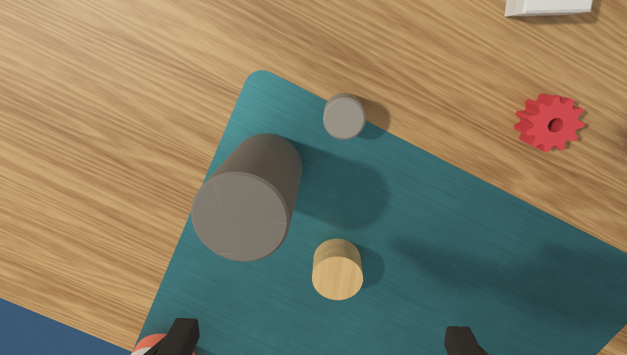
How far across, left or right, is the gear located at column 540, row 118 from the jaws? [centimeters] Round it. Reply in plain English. 13 cm to the right, more or less.
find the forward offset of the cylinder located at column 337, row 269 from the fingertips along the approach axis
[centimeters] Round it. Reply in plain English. Approximately 11 cm.
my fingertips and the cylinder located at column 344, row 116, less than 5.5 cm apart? no
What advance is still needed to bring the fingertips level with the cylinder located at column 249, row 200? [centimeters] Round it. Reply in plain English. About 5 cm.
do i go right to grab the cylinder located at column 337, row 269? yes
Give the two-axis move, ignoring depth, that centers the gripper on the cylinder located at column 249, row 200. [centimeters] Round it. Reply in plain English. Roughly 4 cm to the left and 3 cm up.
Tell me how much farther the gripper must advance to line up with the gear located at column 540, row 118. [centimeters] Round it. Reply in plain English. 12 cm or so.
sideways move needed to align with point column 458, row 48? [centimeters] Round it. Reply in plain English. Roughly 8 cm to the right for point column 458, row 48.
